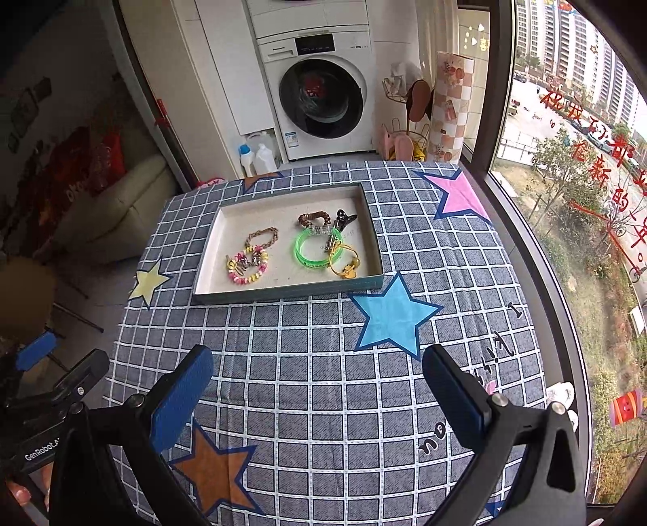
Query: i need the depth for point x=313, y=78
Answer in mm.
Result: 980 millimeters
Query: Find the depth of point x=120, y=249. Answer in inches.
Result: 42.3 inches
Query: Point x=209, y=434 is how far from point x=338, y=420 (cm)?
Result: 17.9 centimeters
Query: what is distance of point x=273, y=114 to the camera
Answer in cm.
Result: 125.0 centimeters
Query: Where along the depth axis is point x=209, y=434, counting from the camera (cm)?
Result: 26.8 centimeters
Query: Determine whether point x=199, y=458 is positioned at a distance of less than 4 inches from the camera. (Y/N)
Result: N
